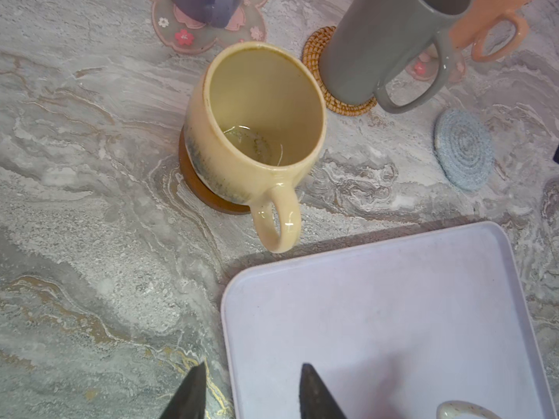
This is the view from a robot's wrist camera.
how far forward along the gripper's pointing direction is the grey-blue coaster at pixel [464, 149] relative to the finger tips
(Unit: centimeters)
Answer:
29.5
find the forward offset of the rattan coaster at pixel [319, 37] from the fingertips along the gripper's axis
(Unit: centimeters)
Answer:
31.4
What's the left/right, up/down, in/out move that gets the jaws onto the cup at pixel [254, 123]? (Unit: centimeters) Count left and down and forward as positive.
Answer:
-0.1, -6.0, +19.5
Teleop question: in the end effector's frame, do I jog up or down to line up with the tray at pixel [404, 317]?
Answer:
down
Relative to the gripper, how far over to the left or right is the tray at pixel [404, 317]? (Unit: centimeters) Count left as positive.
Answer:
-16.7
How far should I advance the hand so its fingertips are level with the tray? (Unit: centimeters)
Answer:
15.3
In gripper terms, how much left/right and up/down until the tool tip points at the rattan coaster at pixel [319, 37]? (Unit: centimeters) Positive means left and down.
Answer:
-8.0, -13.8
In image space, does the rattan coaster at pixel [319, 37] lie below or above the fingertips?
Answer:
above
